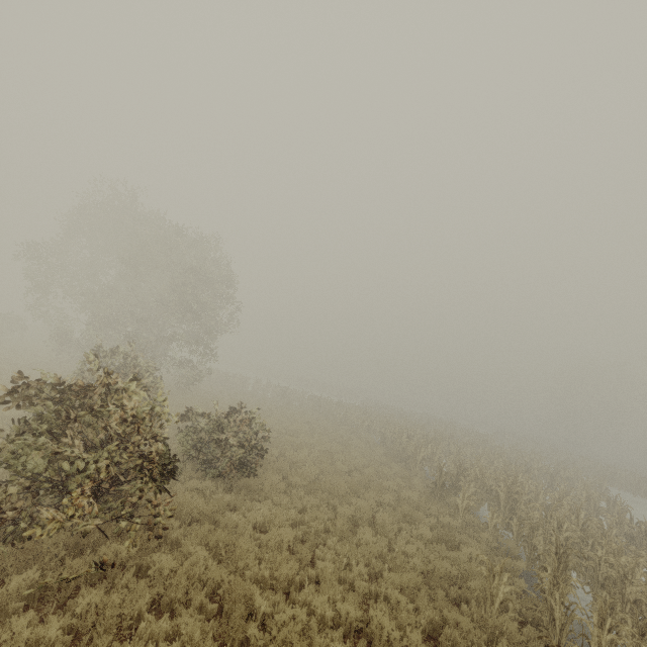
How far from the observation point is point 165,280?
27.3 meters

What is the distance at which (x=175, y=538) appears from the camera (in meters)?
7.09

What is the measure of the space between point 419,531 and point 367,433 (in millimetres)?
14827

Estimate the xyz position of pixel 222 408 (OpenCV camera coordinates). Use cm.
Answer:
(-648, 550, 2084)

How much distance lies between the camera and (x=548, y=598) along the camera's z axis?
6.98 metres

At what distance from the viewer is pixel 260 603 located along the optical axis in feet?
18.8

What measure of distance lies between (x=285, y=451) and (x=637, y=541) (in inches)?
576

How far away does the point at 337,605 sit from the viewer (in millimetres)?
5984

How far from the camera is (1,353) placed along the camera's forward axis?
22.8 meters

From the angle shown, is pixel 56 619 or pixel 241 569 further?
pixel 241 569

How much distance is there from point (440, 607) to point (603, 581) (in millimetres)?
5228

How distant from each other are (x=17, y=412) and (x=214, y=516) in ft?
31.5

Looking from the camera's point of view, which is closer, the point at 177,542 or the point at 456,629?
the point at 456,629

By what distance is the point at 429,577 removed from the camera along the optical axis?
7.98 meters

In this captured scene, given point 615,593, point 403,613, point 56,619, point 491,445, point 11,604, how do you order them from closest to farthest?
point 56,619, point 11,604, point 403,613, point 615,593, point 491,445

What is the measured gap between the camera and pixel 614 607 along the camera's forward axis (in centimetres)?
702

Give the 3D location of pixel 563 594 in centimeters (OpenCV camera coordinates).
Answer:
(491, 556, 662)

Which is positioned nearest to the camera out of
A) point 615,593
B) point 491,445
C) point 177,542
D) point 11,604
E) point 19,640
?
point 19,640

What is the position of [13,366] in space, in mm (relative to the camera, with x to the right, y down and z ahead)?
(-18109, 2511, 18906)

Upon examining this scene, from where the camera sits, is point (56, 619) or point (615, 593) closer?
point (56, 619)

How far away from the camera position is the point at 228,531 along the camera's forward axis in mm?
7840
